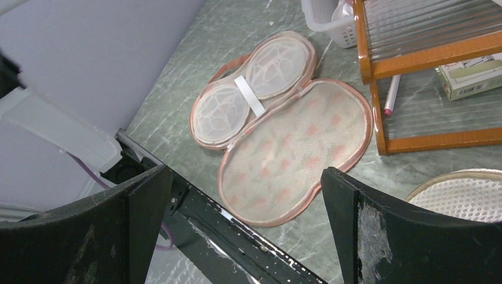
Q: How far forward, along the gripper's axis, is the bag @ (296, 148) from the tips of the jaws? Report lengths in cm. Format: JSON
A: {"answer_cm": 21.3}
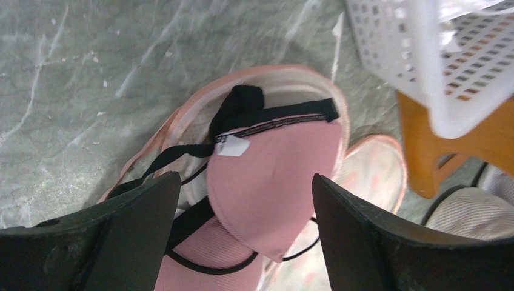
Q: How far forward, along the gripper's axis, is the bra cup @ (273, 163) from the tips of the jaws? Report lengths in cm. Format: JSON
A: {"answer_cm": 4.5}
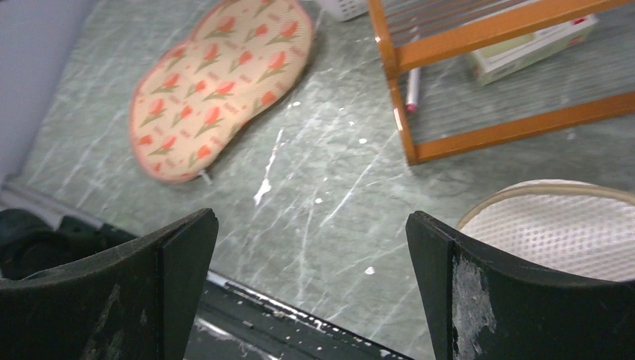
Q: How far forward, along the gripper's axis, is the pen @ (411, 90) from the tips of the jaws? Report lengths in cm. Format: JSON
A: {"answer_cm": 24.3}
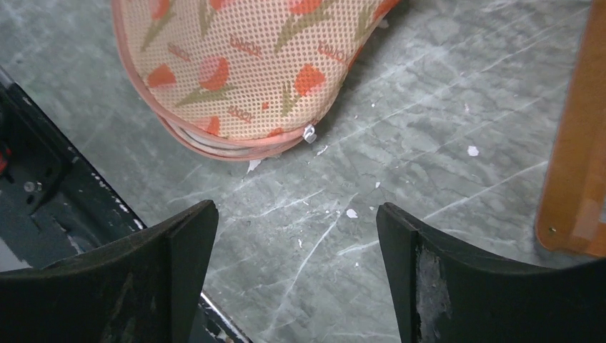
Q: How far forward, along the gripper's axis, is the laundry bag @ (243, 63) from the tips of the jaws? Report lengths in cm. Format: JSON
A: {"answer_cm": 10.4}
